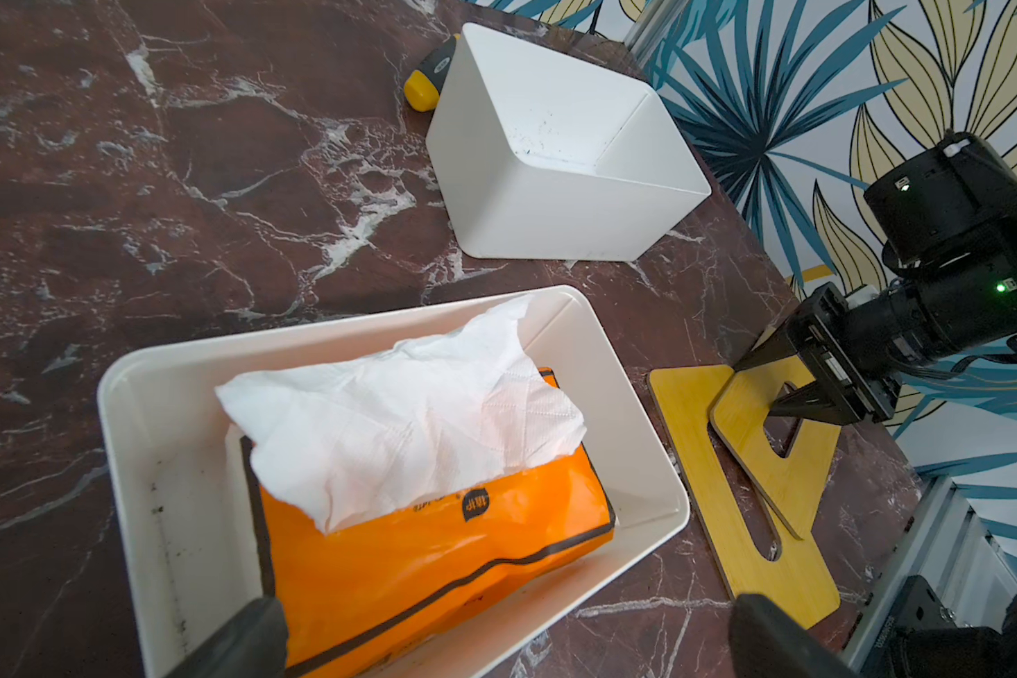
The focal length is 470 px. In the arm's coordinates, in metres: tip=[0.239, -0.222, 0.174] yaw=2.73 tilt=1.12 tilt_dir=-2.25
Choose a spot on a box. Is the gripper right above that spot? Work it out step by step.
Box: pixel (181, 513)
Going straight down, the gripper lands at: (383, 641)
Error right in the image: about -0.077 m
Error up in the image: about 0.049 m
Image right, in the arm's axes = (cos(yaw), sin(yaw)) = (cos(2.73), sin(2.73)) = (-0.916, 0.400)
Image up, in the arm's axes = (-sin(yaw), cos(yaw)) = (-0.400, -0.916)
Move = error right * image right + error up * image up = -0.077 * (-0.916, 0.400) + 0.049 * (-0.400, -0.916) = (0.051, -0.076) m
Target = tip + move = (0.239, -0.222) + (0.051, -0.076) = (0.290, -0.298) m
Length of the move = sqrt(0.051^2 + (-0.076)^2) = 0.092 m
Lined up (within 0.02 m)? 0.092 >= 0.02, so no
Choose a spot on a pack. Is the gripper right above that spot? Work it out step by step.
Pack: pixel (419, 570)
Going straight down, the gripper lands at: (383, 641)
Error right in the image: about 0.007 m
Error up in the image: about 0.021 m
Image right, in the arm's axes = (cos(yaw), sin(yaw)) = (cos(2.73), sin(2.73)) = (-0.916, 0.400)
Image up, in the arm's axes = (-sin(yaw), cos(yaw)) = (-0.400, -0.916)
Move = error right * image right + error up * image up = 0.007 * (-0.916, 0.400) + 0.021 * (-0.400, -0.916) = (-0.015, -0.016) m
Target = tip + move = (0.239, -0.222) + (-0.015, -0.016) = (0.224, -0.238) m
Length of the move = sqrt((-0.015)^2 + (-0.016)^2) = 0.022 m
Lined up (within 0.02 m)? 0.022 >= 0.02, so no
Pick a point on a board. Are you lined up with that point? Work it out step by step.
Board: pixel (773, 484)
Going straight down, the gripper lands at: (383, 641)
Error right in the image: about 0.353 m
Error up in the image: about 0.126 m
Image right, in the arm's axes = (cos(yaw), sin(yaw)) = (cos(2.73), sin(2.73)) = (-0.916, 0.400)
Image up, in the arm's axes = (-sin(yaw), cos(yaw)) = (-0.400, -0.916)
Move = error right * image right + error up * image up = 0.353 * (-0.916, 0.400) + 0.126 * (-0.400, -0.916) = (-0.374, 0.026) m
Target = tip + move = (0.239, -0.222) + (-0.374, 0.026) = (-0.135, -0.196) m
Length of the move = sqrt((-0.374)^2 + 0.026^2) = 0.375 m
Lined up (within 0.02 m)? 0.375 >= 0.02, so no
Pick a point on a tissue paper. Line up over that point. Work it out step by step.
Tissue paper: pixel (403, 426)
Going straight down, the gripper lands at: (383, 641)
Error right in the image: about -0.007 m (measured parallel to the ground, though from here the point appears right of the landing spot)
Error up in the image: about 0.066 m
Image right, in the arm's axes = (cos(yaw), sin(yaw)) = (cos(2.73), sin(2.73)) = (-0.916, 0.400)
Image up, in the arm's axes = (-sin(yaw), cos(yaw)) = (-0.400, -0.916)
Move = error right * image right + error up * image up = -0.007 * (-0.916, 0.400) + 0.066 * (-0.400, -0.916) = (-0.020, -0.063) m
Target = tip + move = (0.239, -0.222) + (-0.020, -0.063) = (0.219, -0.285) m
Length of the move = sqrt((-0.020)^2 + (-0.063)^2) = 0.066 m
Lined up already (within 0.02 m)? 0.066 >= 0.02, so no
